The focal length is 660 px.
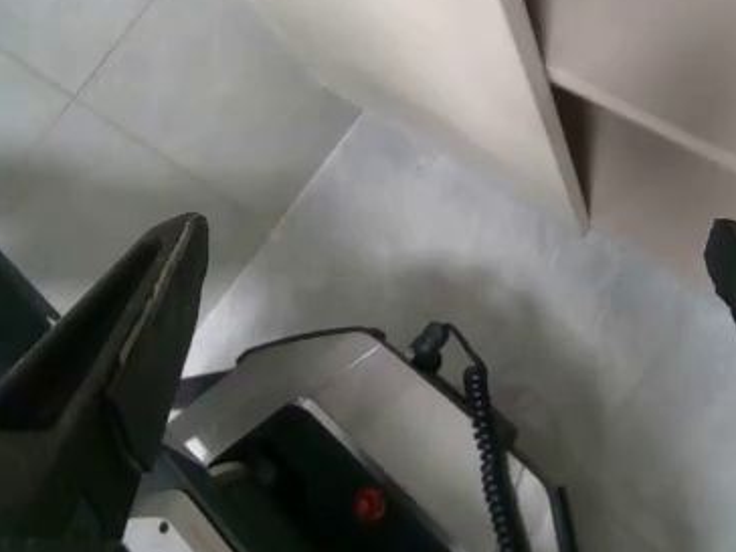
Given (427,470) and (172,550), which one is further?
(427,470)

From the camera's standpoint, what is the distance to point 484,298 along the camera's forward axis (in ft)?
3.05

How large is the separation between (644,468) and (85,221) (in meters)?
0.76

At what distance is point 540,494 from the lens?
59.3 cm

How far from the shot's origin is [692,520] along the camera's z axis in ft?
2.43

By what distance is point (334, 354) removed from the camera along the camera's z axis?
0.71 meters

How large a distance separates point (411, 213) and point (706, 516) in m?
0.56

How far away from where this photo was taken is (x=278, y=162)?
99.8cm

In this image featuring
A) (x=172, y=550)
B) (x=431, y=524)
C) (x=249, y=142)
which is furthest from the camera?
(x=249, y=142)

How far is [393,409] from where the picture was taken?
67.5 centimetres

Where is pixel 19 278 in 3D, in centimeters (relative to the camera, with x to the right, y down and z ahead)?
(-30.1, 0.1, 59.3)

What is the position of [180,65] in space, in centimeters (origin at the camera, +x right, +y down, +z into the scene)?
(-22.3, -25.3, 79.8)

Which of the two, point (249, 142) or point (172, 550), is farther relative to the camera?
point (249, 142)

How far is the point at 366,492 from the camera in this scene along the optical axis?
2.151 ft

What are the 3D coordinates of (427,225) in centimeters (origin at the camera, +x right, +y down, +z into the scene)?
(9.1, -7.6, 99.0)

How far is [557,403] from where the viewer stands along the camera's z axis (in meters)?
0.85

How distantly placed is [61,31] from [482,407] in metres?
0.57

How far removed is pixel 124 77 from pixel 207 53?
0.335ft

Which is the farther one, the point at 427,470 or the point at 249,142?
the point at 249,142

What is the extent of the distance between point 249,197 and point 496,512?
0.61 m

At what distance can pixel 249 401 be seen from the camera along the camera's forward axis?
0.74 m

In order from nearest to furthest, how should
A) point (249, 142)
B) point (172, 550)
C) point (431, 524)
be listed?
1. point (172, 550)
2. point (431, 524)
3. point (249, 142)

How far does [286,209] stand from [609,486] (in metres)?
0.63
